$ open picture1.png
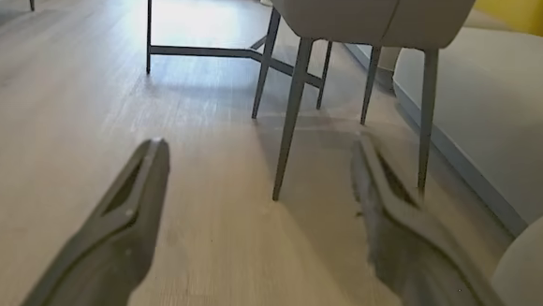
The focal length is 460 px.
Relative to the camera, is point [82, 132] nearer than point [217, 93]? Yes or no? yes
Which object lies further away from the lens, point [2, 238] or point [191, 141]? point [191, 141]
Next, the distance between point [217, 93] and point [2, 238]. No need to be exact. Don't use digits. three feet
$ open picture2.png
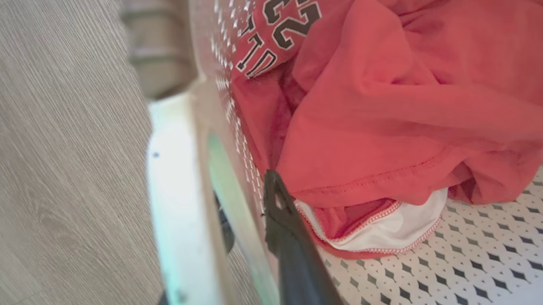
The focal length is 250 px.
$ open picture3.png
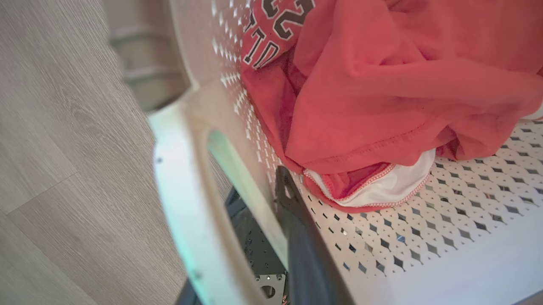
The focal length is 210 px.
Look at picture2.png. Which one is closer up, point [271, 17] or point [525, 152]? point [271, 17]
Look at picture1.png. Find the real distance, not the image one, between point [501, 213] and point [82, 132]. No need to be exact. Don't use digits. four feet
